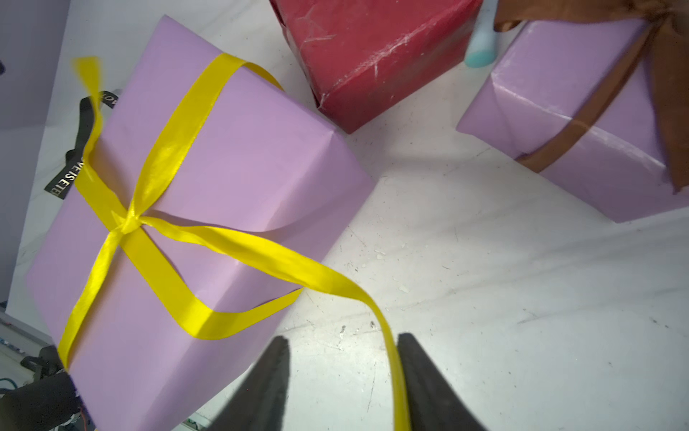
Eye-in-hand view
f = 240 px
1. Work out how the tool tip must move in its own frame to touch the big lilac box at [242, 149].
The hand-frame displacement from the fingertips to the big lilac box at [242, 149] is 0.059 metres to the left, 0.054 metres up and 0.080 metres forward.
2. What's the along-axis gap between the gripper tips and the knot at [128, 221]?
Roughly 0.073 metres ahead of the tips.
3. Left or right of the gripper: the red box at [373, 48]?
That's right.
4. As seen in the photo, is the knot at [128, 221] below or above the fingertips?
In the photo, the knot at [128, 221] is above the fingertips.
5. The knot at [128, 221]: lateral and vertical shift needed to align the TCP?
The offset is 0.138 metres to the left and 0.012 metres up.
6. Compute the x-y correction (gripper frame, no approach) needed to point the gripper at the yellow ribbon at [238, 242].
0.058 metres to the left and 0.012 metres up in the tool frame.
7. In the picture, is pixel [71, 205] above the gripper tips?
Yes.
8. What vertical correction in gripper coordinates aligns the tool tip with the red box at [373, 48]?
The up/down move of the end effector in its own frame that lines it up with the red box at [373, 48] is 0.109 metres up.
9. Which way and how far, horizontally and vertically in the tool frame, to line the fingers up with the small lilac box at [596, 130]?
The in-plane displacement from the gripper axis to the small lilac box at [596, 130] amounts to 0.145 metres to the right and 0.064 metres up.
